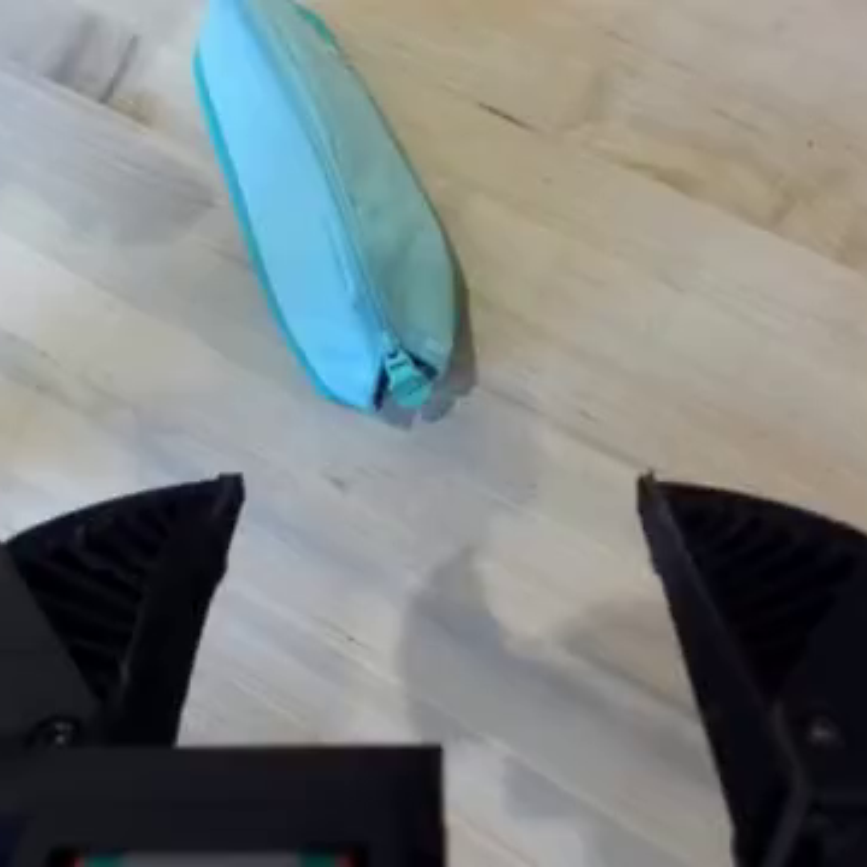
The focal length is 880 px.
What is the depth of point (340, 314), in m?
0.395
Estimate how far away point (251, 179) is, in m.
0.432
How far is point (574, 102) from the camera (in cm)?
46.1
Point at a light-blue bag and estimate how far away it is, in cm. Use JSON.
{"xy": [338, 220], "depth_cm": 38.1}
